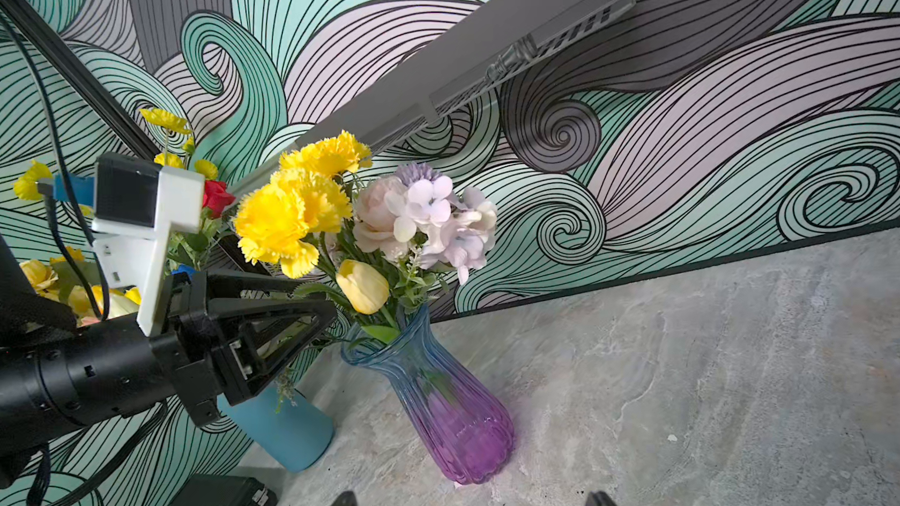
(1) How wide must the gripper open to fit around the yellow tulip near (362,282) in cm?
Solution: Approx. 2.9 cm
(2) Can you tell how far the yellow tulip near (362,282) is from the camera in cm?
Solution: Approx. 26.8 cm
